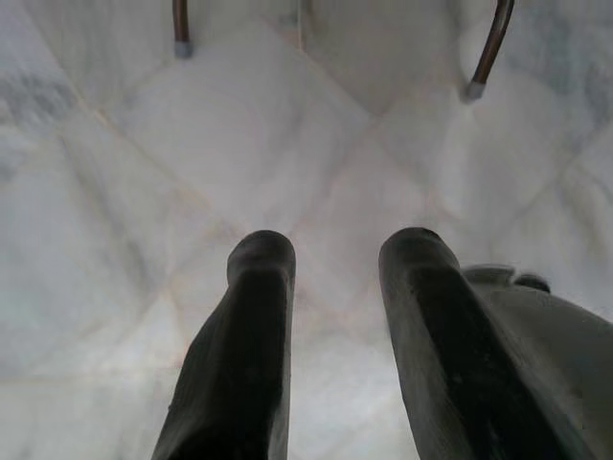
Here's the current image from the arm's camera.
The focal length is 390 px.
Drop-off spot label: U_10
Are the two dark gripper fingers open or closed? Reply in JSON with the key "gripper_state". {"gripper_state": "open"}
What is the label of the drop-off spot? U_10
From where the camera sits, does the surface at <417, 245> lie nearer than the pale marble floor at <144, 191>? Yep.
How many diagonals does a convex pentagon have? A convex pentagon has five diagonals.
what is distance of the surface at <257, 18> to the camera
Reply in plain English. It's about 589 mm away.
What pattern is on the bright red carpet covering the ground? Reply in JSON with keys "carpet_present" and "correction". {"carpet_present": false, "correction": "The ground is pale, marble-look tile, not a bright red carpet."}
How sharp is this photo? Soft and slightly blurry
